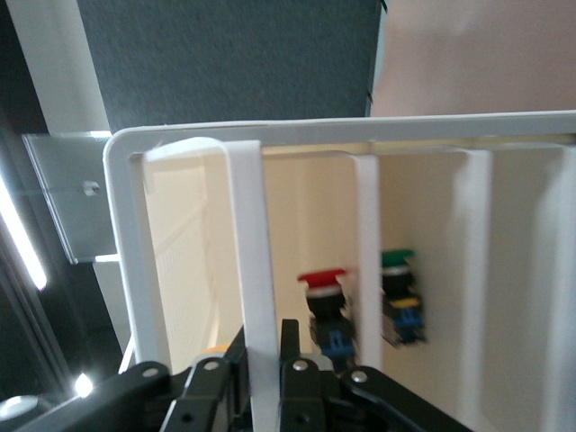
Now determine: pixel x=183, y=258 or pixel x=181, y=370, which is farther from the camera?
pixel x=183, y=258
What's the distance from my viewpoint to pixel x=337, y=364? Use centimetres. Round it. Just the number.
26
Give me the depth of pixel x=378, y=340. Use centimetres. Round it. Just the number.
21
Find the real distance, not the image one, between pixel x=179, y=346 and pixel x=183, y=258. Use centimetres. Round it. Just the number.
7
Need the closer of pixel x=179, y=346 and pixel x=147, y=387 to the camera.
pixel x=147, y=387
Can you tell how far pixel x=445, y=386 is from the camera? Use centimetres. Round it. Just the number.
25
